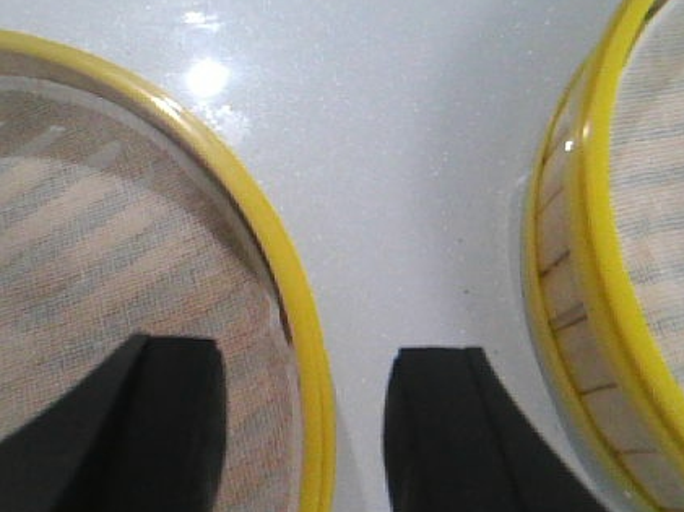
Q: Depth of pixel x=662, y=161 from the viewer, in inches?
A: Roughly 9.6 in from the viewpoint.
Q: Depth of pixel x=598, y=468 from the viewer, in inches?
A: The depth is 9.8 in.
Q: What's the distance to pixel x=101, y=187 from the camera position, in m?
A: Around 0.241 m.
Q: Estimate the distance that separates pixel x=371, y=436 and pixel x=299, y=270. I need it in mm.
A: Approximately 77 mm.
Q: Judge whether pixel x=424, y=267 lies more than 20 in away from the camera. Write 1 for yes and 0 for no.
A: 0
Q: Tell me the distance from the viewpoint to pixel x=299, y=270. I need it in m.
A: 0.200 m from the camera.
